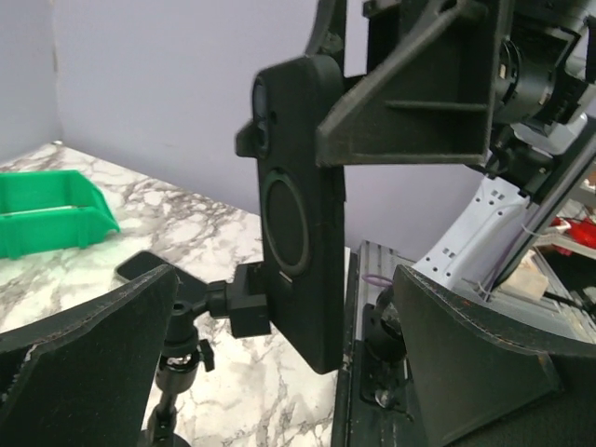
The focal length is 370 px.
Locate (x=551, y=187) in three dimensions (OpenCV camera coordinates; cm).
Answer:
(33.1, -5.3, 47.7)

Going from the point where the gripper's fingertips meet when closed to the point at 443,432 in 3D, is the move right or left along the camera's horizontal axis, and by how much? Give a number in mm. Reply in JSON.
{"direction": "right", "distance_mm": 45}

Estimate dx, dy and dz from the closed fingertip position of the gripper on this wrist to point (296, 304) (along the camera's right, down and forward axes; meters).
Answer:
(0.004, 0.021, 0.044)

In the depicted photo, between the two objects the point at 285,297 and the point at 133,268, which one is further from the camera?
the point at 133,268

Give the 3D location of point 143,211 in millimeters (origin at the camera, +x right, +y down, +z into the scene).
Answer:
(-309, -32, 715)

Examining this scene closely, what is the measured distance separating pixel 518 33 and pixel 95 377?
27.9 centimetres

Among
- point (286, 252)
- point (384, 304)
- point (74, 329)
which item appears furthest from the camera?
point (384, 304)

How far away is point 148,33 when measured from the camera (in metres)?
0.695

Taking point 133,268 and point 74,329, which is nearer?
point 74,329

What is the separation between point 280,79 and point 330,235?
0.072 meters

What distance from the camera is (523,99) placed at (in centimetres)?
23.5

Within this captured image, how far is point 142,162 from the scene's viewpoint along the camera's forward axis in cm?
84.6

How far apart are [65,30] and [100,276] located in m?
0.519

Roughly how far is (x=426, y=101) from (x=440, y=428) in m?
0.121

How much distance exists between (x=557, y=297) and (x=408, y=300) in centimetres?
101.7

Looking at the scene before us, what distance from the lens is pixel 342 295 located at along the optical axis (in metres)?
0.172

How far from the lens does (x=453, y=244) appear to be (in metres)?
0.507

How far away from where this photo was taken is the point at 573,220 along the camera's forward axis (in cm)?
123.7

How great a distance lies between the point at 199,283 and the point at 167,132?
0.384 metres

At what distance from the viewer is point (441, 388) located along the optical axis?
9.9 cm

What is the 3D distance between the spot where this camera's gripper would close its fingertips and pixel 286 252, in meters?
0.046

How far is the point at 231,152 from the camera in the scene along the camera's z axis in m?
0.795

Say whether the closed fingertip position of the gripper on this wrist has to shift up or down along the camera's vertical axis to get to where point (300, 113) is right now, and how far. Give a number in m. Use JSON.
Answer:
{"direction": "up", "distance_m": 0.067}

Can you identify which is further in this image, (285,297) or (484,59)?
(285,297)

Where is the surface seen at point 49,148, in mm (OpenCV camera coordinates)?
(-555, -176, 797)

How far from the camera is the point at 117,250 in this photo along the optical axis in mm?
609

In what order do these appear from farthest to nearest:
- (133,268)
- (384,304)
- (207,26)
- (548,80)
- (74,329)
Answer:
(207,26)
(133,268)
(384,304)
(548,80)
(74,329)
